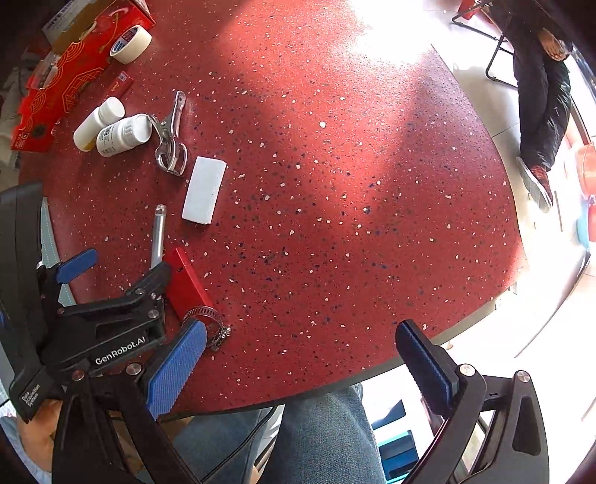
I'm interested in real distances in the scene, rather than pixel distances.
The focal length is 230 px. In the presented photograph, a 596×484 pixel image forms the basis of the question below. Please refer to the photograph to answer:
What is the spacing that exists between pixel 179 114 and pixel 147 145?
43 mm

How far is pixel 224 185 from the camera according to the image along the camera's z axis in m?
0.16

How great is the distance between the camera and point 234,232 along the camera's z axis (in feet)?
0.55

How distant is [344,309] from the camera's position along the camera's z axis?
0.17 meters

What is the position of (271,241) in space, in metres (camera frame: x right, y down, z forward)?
(-0.021, -0.009, 0.167)

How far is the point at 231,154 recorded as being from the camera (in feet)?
0.51

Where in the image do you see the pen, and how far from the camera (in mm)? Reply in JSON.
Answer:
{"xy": [159, 234], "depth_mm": 163}

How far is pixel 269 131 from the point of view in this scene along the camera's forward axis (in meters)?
0.15

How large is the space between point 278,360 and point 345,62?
259 mm

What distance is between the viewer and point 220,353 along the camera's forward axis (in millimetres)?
183

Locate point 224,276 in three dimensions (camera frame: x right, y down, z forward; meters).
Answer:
(-0.059, 0.017, 0.173)

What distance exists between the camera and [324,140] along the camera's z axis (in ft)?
0.49

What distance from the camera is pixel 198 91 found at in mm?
148

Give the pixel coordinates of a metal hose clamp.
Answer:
(208, 324)

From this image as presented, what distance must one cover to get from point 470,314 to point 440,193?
118mm

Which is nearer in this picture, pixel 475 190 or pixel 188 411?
pixel 475 190

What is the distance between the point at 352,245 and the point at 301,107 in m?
0.11

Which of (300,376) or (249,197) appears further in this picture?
(300,376)

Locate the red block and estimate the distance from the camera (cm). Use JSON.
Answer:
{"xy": [186, 286], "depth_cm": 16.7}

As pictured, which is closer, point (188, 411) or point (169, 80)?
point (169, 80)
